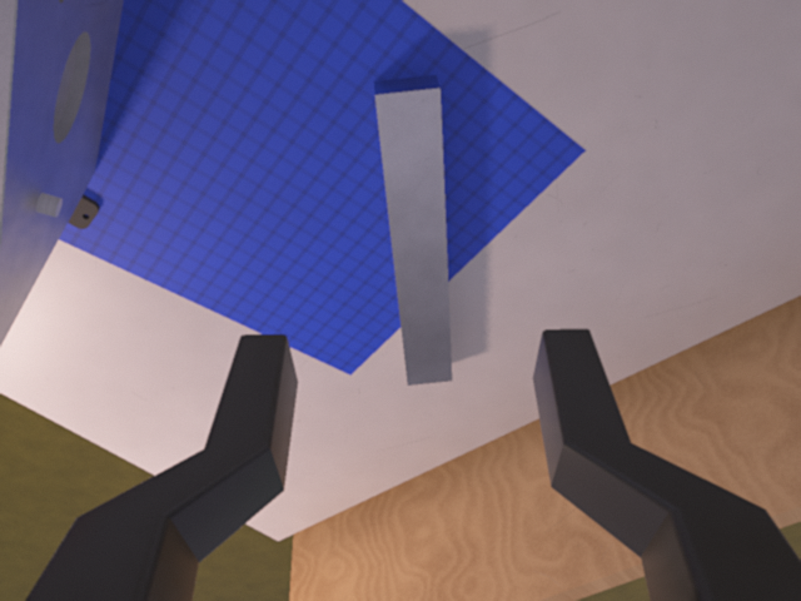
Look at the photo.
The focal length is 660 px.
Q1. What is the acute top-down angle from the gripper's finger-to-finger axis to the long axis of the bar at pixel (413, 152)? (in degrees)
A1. 87

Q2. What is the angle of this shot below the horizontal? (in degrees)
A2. 48

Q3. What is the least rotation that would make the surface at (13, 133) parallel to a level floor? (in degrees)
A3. 88

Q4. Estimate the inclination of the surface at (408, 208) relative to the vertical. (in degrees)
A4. 90

